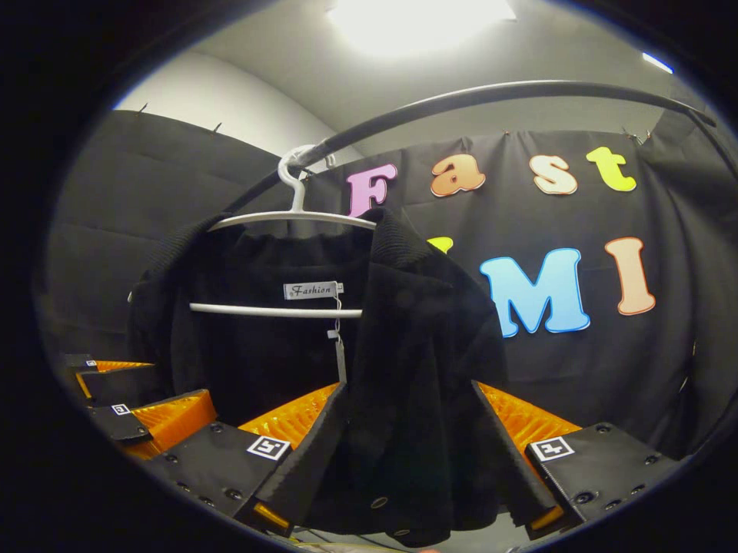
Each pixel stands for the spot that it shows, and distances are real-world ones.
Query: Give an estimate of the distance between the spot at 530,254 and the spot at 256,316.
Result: 78.8 centimeters.
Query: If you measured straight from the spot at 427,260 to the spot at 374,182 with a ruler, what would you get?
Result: 101.9 centimeters.
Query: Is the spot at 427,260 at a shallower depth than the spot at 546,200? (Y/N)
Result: Y.
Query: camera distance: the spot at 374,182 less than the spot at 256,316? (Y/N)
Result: N.
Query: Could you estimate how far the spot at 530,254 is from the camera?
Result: 67.1 centimeters.
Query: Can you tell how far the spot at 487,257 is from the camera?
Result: 75.2 centimeters.
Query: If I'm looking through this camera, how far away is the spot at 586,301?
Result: 52.7 centimeters.
